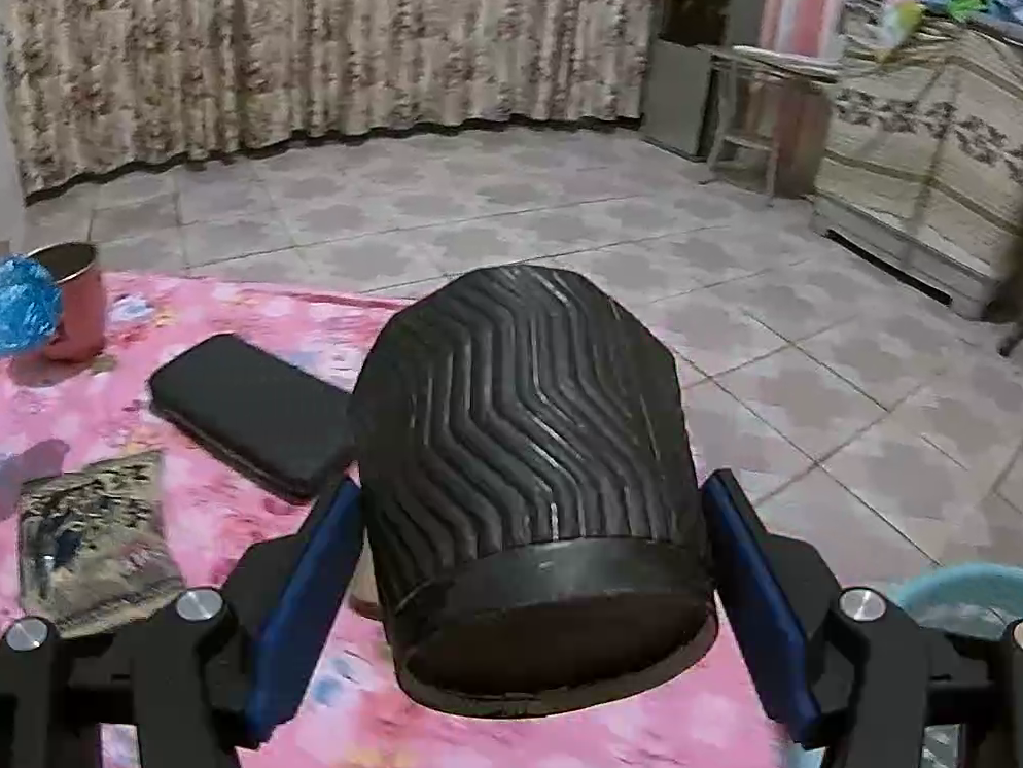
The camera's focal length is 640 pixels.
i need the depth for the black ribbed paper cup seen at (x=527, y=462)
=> About 9 cm.
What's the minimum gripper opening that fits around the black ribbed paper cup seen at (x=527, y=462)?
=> It's about 6 cm across.
